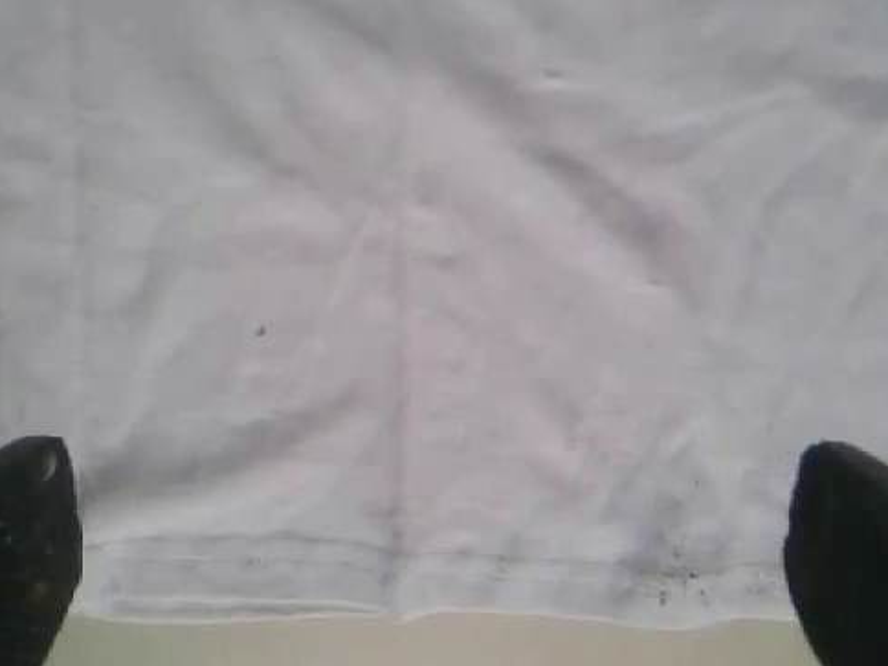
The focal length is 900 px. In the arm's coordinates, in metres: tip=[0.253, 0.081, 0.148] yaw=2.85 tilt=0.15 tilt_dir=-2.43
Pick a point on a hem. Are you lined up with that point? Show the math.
Hem: at (402, 562)
Where the gripper would land: (384, 239)
Offset right in the picture ≈ 0.007 m
Offset up in the picture ≈ -0.108 m
Picture right, in the arm's axes = (cos(yaw), sin(yaw)) = (cos(2.85), sin(2.85)) = (-0.958, 0.287)
Picture up, in the arm's axes = (-sin(yaw), cos(yaw)) = (-0.287, -0.958)
Move = offset right * picture right + offset up * picture up = 0.007 * (-0.958, 0.287) + (-0.108) * (-0.287, -0.958) = (0.024, 0.105) m
Target = tip + move = (0.253, 0.081) + (0.024, 0.105) = (0.277, 0.186) m
Distance to move = sqrt(0.024^2 + 0.105^2) = 0.108 m
Lined up (within 0.02 m)? 0.108 >= 0.02, so no
